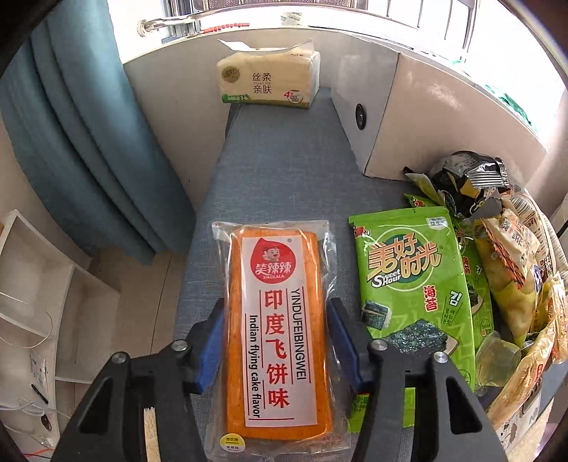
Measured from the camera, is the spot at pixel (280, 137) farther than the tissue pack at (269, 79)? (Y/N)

N

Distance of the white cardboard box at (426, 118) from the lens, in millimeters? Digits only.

125

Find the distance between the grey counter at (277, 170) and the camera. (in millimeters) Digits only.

163

